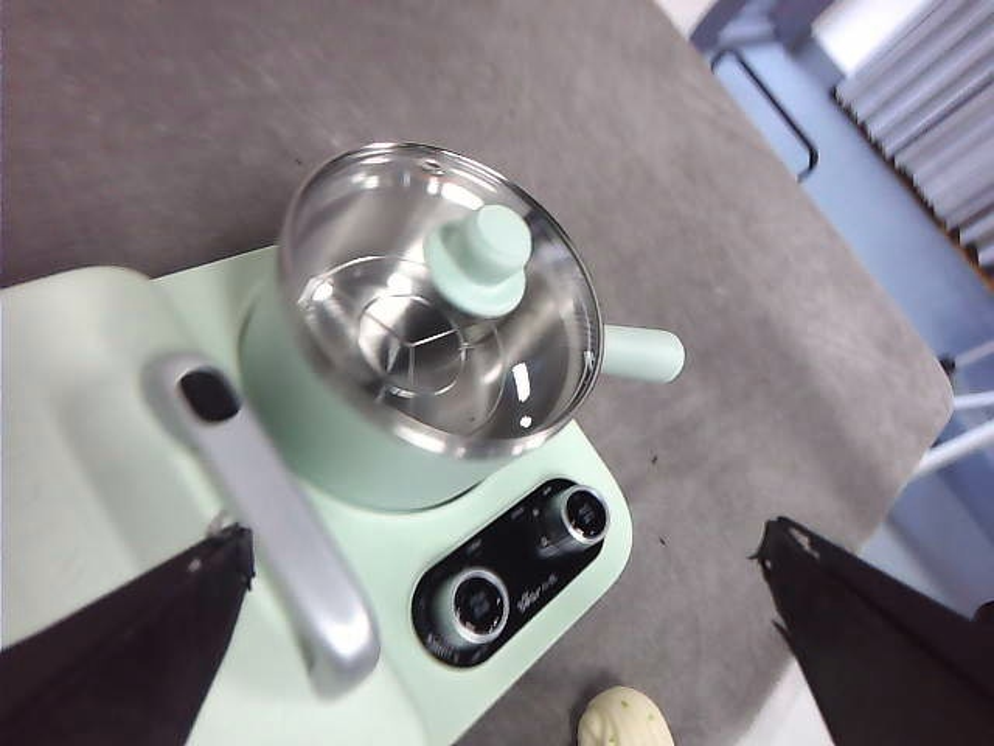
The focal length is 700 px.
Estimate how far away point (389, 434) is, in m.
0.275
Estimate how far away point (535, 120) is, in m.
0.650
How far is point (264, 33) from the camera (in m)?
0.531
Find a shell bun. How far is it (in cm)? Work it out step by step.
Pixel: (626, 718)
Edges: (581, 715), (662, 715)
Size in pixels = 662 - 581 = 81 px
True size ≈ 4.8 cm
Depth = focal length · true size / size in pixels = 700 · 4.8 / 81 = 41.5 cm
